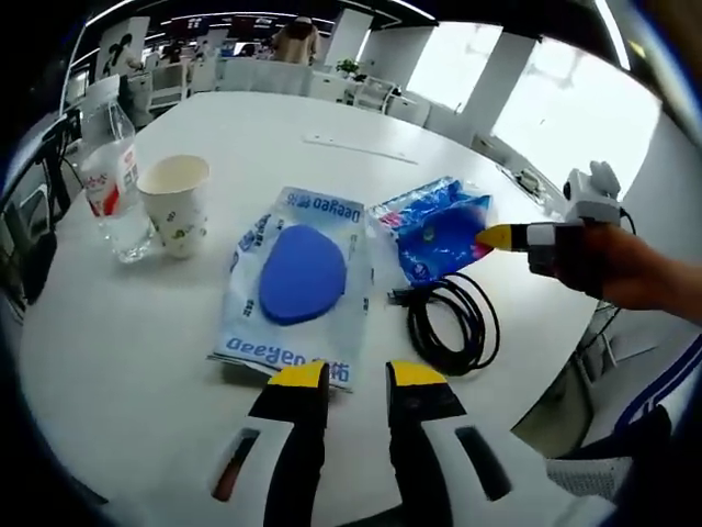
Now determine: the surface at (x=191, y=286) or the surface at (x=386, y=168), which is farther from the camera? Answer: the surface at (x=386, y=168)
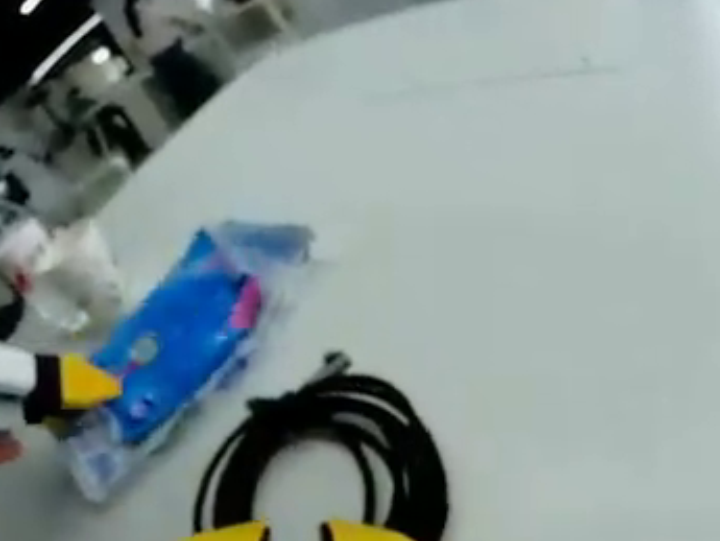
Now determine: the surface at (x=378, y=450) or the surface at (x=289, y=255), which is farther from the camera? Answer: the surface at (x=289, y=255)
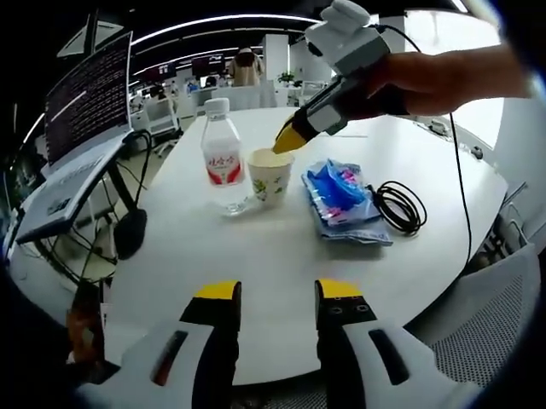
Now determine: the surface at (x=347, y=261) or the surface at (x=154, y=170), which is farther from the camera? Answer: the surface at (x=154, y=170)
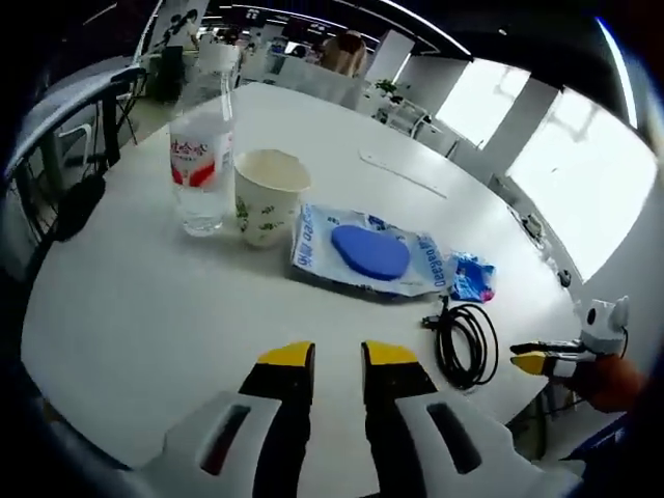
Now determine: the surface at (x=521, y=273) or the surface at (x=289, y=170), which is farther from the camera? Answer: the surface at (x=521, y=273)
